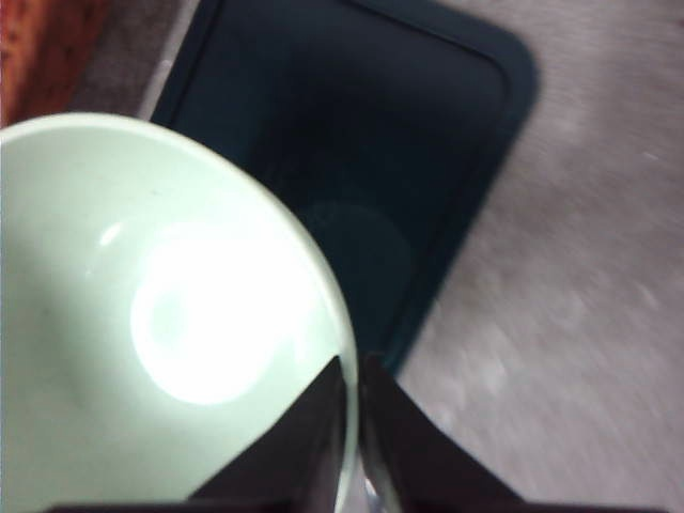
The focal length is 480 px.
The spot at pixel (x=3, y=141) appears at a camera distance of 11.5 centimeters.
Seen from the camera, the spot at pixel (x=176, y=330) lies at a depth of 16.6 centimeters.
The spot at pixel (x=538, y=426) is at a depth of 21.0 centimeters.
